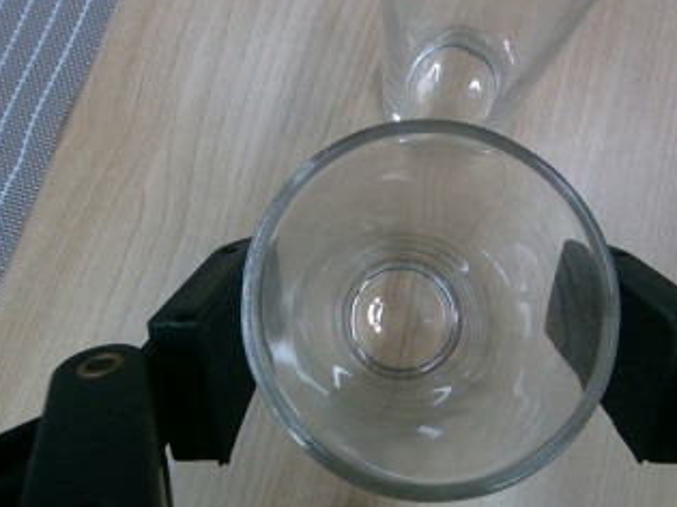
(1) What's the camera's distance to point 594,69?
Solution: about 193 mm
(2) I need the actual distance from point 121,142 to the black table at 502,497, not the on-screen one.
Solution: can't see any black table
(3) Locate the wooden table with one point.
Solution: 185,125
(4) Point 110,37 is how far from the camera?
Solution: about 215 mm
